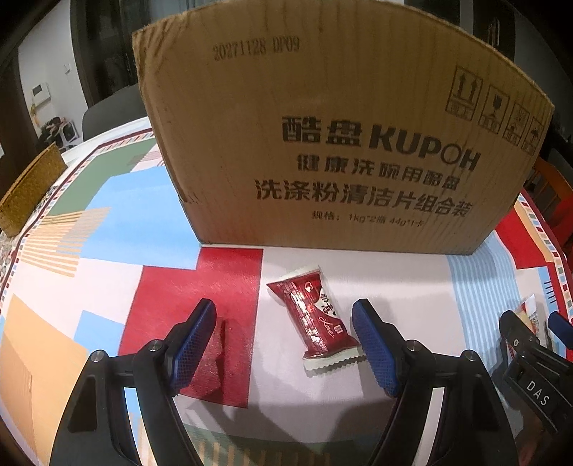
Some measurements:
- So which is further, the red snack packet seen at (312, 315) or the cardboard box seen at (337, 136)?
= red snack packet
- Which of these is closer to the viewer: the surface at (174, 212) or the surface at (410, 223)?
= surface at (410, 223)
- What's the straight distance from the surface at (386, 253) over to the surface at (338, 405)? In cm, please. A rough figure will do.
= 11
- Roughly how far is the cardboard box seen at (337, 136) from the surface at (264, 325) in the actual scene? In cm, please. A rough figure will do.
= 11
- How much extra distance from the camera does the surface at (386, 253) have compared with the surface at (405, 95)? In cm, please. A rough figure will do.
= 9
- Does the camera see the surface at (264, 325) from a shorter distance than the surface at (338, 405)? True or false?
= false
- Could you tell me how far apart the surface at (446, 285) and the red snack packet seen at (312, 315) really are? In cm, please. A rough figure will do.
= 11
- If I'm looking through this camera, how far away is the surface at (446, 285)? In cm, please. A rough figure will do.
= 13
